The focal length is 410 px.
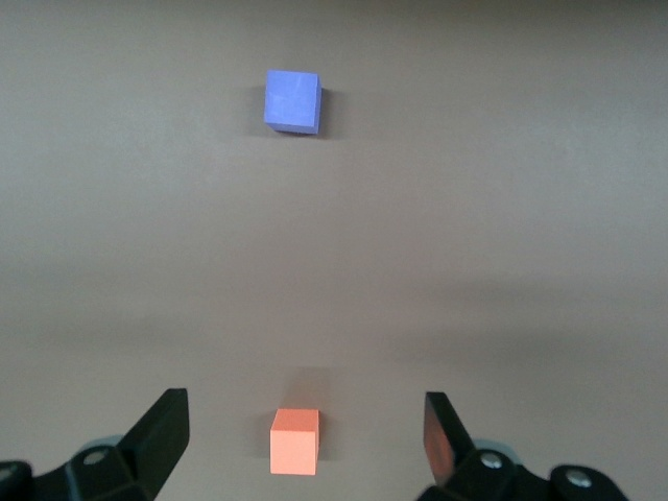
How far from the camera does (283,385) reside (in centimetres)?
58.1

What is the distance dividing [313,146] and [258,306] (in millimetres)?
231

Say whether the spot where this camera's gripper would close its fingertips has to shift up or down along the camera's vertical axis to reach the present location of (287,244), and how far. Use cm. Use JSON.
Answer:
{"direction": "up", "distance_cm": 7.0}

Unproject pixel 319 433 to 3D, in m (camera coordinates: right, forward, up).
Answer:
(-0.025, 0.592, -0.267)

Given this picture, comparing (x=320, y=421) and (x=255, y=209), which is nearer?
(x=255, y=209)

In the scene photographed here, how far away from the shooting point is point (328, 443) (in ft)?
1.95

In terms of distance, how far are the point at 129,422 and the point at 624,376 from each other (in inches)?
28.39

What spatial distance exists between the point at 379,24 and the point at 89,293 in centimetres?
53.5

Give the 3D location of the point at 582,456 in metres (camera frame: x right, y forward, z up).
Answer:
(0.362, 0.588, -0.301)

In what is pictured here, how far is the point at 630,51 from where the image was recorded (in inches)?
19.91

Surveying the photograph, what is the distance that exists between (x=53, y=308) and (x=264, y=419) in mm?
340

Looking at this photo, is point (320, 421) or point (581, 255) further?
point (320, 421)

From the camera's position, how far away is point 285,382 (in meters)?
0.58

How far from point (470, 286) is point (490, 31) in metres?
0.33

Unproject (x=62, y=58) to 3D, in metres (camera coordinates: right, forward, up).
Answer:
(-0.356, 0.519, 0.251)

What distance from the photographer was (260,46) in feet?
1.68

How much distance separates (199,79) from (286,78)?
0.13m

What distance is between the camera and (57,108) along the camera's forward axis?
52.8 cm

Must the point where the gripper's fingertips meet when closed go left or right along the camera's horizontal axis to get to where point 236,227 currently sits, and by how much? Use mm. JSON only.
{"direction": "left", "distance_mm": 125}

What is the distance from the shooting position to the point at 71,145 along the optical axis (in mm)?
535

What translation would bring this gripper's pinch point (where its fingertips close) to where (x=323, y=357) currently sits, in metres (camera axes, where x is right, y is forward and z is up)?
(-0.009, 0.410, -0.090)

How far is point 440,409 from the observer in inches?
5.19

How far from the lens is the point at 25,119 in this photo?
0.53 m

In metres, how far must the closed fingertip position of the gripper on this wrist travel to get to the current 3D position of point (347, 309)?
0.40
